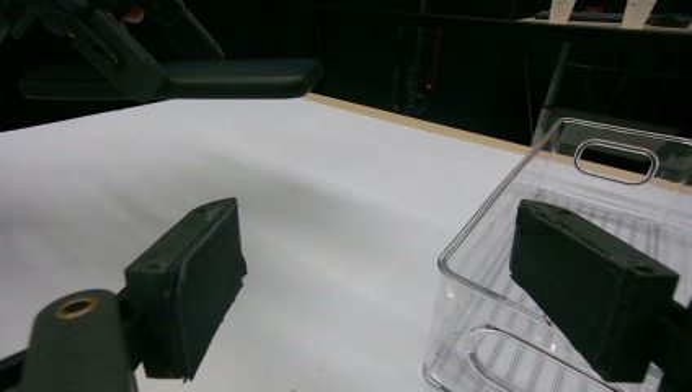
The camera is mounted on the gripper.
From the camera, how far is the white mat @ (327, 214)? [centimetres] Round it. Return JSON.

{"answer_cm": 31}

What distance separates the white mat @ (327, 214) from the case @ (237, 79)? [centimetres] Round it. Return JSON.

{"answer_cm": 15}

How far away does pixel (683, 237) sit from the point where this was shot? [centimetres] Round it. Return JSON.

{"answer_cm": 28}

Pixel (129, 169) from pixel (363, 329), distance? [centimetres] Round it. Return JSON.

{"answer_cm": 31}

